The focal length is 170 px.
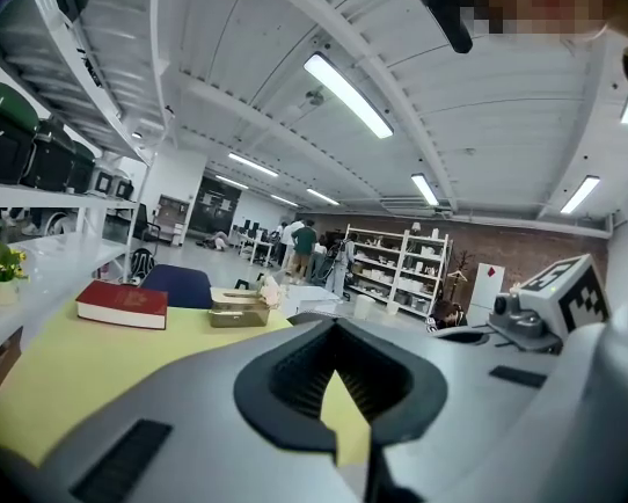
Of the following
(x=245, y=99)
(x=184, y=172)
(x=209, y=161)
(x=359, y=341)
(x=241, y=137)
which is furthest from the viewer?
(x=209, y=161)

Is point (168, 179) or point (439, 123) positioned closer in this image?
point (439, 123)

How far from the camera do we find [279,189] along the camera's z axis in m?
5.495

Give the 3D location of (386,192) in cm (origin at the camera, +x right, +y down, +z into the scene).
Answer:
(193.6, -155.8, 427.4)

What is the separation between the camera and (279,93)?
181.1 cm

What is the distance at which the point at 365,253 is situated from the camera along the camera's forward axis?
499.9cm

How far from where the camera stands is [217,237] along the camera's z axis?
17.696 feet

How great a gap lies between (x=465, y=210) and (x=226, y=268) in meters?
5.922

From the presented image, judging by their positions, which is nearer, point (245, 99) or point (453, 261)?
point (245, 99)

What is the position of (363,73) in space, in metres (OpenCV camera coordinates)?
(0.472, -1.816, 1.223)

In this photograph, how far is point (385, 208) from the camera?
179.93 inches

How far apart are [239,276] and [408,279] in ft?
12.786

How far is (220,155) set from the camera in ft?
14.396

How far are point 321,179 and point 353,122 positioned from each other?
250.6cm

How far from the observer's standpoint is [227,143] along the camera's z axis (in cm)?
362.5

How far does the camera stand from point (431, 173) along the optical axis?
2634mm

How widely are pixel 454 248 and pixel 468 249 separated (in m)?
0.332

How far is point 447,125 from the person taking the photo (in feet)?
4.823

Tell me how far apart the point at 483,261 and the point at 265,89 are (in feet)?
17.205

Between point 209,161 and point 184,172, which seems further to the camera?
point 209,161

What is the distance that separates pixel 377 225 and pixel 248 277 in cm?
370.5

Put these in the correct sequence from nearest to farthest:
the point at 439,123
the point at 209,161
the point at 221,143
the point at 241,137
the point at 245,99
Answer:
1. the point at 439,123
2. the point at 245,99
3. the point at 241,137
4. the point at 221,143
5. the point at 209,161

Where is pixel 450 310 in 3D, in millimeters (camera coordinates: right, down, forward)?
(1733, 803, 1855)
